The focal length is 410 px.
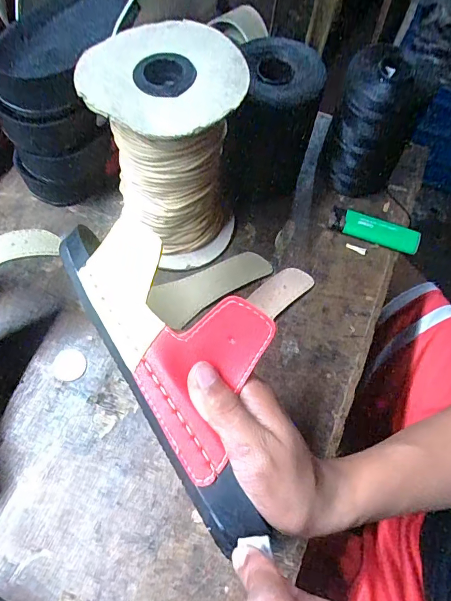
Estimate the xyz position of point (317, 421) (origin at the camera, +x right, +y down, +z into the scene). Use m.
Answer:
(0.070, 0.094, 0.310)

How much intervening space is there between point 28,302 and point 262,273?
20.2 cm

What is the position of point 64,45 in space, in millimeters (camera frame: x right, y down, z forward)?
(-128, -198, 342)

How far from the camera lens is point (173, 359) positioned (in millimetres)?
229

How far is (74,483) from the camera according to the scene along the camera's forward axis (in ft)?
0.904

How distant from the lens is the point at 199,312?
34.3 cm

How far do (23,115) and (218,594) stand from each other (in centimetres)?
36.3

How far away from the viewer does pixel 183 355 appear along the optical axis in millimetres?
230

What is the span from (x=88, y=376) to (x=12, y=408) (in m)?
0.062

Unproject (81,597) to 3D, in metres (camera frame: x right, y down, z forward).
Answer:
(-0.095, 0.195, 0.243)

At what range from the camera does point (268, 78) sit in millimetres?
328

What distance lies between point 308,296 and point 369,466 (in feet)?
0.496

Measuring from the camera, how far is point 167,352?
23.0 centimetres

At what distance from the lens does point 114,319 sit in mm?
234

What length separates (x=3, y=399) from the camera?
298 millimetres

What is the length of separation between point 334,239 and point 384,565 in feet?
1.058

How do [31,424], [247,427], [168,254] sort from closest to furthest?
[247,427]
[31,424]
[168,254]

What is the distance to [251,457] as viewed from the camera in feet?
0.687

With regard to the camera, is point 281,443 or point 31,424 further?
point 31,424

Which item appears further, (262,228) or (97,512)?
(262,228)

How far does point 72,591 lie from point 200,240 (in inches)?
11.08

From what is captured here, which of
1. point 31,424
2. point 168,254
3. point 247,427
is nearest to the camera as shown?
point 247,427

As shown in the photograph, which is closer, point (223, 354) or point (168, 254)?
point (223, 354)
